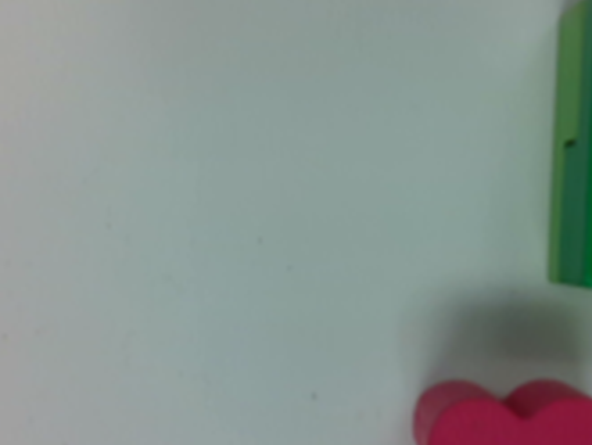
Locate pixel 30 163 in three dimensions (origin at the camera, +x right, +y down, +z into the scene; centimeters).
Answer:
(-5.7, -1.3, 24.2)

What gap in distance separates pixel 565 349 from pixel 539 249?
0.92 inches

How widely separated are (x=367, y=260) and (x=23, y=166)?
78mm

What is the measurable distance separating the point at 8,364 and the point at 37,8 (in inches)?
3.04

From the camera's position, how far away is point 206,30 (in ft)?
0.796

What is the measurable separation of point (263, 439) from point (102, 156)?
0.235 feet

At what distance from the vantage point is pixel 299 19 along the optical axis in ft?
0.797

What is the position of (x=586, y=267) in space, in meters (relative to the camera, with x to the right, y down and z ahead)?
(0.058, 0.009, 0.216)

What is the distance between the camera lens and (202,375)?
243 millimetres

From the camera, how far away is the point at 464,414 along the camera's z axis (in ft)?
0.716

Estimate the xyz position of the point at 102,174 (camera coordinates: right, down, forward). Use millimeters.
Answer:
(-42, -11, 243)

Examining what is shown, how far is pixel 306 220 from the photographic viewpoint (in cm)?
24.3

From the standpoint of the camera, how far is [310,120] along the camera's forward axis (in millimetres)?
243

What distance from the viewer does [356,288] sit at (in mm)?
244

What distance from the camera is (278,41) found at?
0.243 metres

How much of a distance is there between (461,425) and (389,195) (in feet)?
0.178

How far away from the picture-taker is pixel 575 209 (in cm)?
22.3
